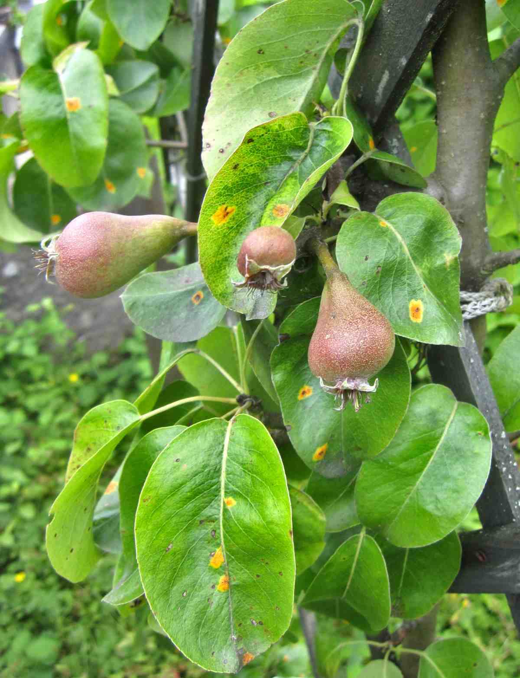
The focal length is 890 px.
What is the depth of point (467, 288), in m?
0.31
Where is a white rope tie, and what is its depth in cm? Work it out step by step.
Location: (487, 299)
Endpoints: (462, 309), (512, 287)
Size in the image = √((512 − 462)² + (309 − 287)²) = 55 px
Physical size ≈ 1.9 cm
Depth = focal length × physical size / size in the image = 890 × 1.9 / 55 = 30.7 cm
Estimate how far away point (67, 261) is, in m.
0.26
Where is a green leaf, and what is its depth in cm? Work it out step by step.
Location: (217, 542)
Endpoints: (215, 420), (221, 670)
Size in the image = √((221 − 215)² + (670 − 420)²) = 250 px
Physical size ≈ 7.3 cm
Depth = focal length × physical size / size in the image = 890 × 7.3 / 250 = 26.0 cm
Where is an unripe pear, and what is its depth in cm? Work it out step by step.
Location: (109, 249)
Endpoints: (41, 267), (194, 224)
Size in the image = √((194 − 41)² + (267 − 224)²) = 159 px
Physical size ≈ 4.8 cm
Depth = focal length × physical size / size in the image = 890 × 4.8 / 159 = 26.9 cm
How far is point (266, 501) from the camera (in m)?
0.26
